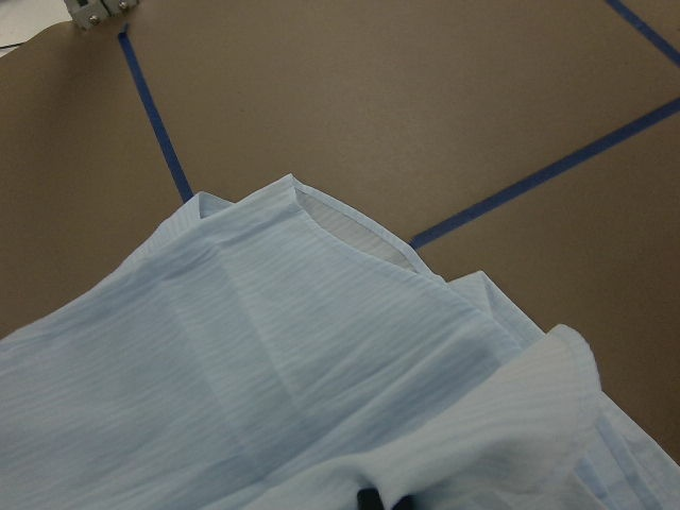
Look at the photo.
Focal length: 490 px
**Checking: how far is the spot at pixel (98, 426) from my camera right now (metres)? Round it. Reply in plain English.**
Estimated at 0.34 m.

**Is the camera more than 0.14 m away from the spot at pixel (406, 292)?**
yes

**Camera-to-shirt at (267, 404) range (metres)? Round it. Reply in plain English.**
Depth: 0.32 m.

**Which is closer to where the photo was taken from, the spot at pixel (520, 96) or the spot at pixel (143, 452)? Reply in plain English.**
It's the spot at pixel (143, 452).

